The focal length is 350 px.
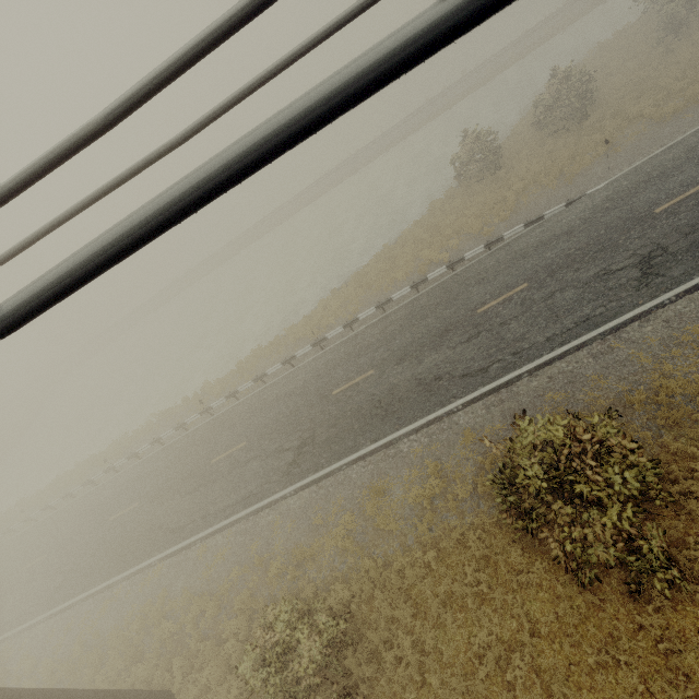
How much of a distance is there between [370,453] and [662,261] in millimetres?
12145

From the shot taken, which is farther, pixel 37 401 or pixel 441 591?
pixel 37 401

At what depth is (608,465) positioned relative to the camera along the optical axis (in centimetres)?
653

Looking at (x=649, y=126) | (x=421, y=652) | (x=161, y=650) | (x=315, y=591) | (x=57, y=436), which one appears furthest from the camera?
(x=57, y=436)

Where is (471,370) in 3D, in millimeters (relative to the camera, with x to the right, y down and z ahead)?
(4581, 801, 13148)

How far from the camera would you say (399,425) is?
13.3 m

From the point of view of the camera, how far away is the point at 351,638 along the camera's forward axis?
927 cm

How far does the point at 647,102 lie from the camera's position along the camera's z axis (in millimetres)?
18094

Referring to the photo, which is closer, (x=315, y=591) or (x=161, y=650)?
(x=315, y=591)

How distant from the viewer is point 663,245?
40.3ft

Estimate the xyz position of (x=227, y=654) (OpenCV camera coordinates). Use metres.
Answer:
(-3.91, 9.79, 11.21)

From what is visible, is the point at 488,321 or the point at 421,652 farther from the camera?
the point at 488,321

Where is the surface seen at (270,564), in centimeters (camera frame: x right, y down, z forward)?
(-278, 755, 1229)

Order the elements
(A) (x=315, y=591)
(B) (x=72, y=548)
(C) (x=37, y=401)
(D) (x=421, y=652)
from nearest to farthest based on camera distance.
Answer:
(D) (x=421, y=652) < (A) (x=315, y=591) < (B) (x=72, y=548) < (C) (x=37, y=401)

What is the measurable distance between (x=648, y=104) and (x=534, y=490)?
22610mm

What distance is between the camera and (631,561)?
658 cm

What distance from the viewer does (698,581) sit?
721 cm

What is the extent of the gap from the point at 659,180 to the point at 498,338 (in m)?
9.58
